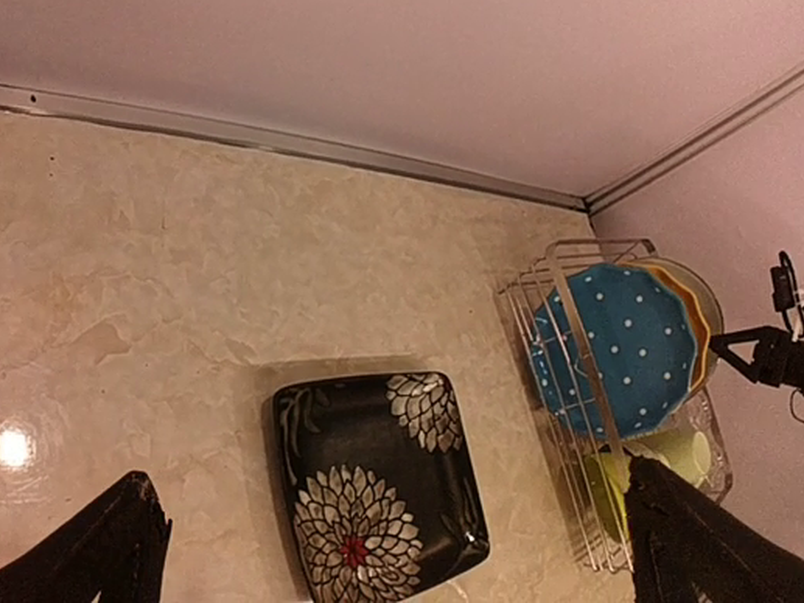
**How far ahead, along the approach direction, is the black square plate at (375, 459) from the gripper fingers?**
25.0 centimeters

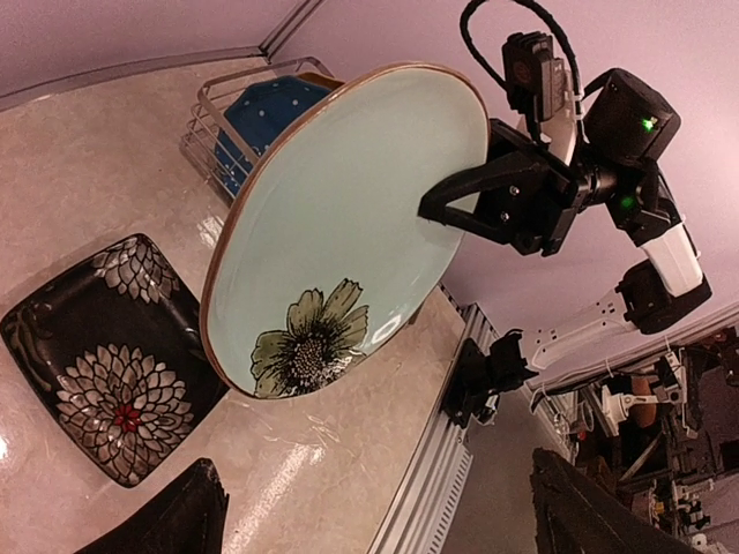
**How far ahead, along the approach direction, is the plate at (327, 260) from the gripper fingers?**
12.6 centimeters

